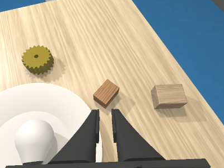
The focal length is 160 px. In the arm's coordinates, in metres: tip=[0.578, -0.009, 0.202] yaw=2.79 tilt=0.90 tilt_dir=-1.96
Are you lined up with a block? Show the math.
Block: pixel (106, 93)
Spot straight below the gripper: (103, 132)
Offset right in the image ~ 0.005 m
Offset up in the image ~ 0.058 m
Image right, in the arm's axes = (cos(yaw), sin(yaw)) = (cos(2.79), sin(2.79)) = (-0.939, 0.344)
Image up, in the arm's axes = (-sin(yaw), cos(yaw)) = (-0.344, -0.939)
Move = offset right * image right + offset up * image up = 0.005 * (-0.939, 0.344) + 0.058 * (-0.344, -0.939) = (-0.025, -0.053) m
Goal = tip + move = (0.578, -0.009) + (-0.025, -0.053) = (0.553, -0.062) m
Length of the move = sqrt((-0.025)**2 + (-0.053)**2) = 0.059 m
Lined up (within 0.02 m)? 0.059 >= 0.02, so no
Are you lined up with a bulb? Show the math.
Bulb: pixel (34, 141)
Spot straight below the gripper: (103, 132)
Offset right in the image ~ -0.088 m
Offset up in the image ~ -0.015 m
Image right, in the arm's axes = (cos(yaw), sin(yaw)) = (cos(2.79), sin(2.79)) = (-0.939, 0.344)
Image up, in the arm's axes = (-sin(yaw), cos(yaw)) = (-0.344, -0.939)
Move = offset right * image right + offset up * image up = -0.088 * (-0.939, 0.344) + (-0.015) * (-0.344, -0.939) = (0.088, -0.016) m
Goal = tip + move = (0.578, -0.009) + (0.088, -0.016) = (0.666, -0.025) m
Length of the move = sqrt(0.088**2 + (-0.016)**2) = 0.089 m
Lined up (within 0.02 m)? 0.089 >= 0.02, so no
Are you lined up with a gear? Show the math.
Gear: pixel (37, 60)
Spot straight below the gripper: (103, 132)
Offset right in the image ~ -0.117 m
Offset up in the image ~ 0.127 m
Image right, in the arm's axes = (cos(yaw), sin(yaw)) = (cos(2.79), sin(2.79)) = (-0.939, 0.344)
Image up, in the arm's axes = (-sin(yaw), cos(yaw)) = (-0.344, -0.939)
Move = offset right * image right + offset up * image up = -0.117 * (-0.939, 0.344) + 0.127 * (-0.344, -0.939) = (0.066, -0.160) m
Goal = tip + move = (0.578, -0.009) + (0.066, -0.160) = (0.644, -0.169) m
Length of the move = sqrt(0.066**2 + (-0.160)**2) = 0.173 m
Lined up (within 0.02 m)? 0.173 >= 0.02, so no
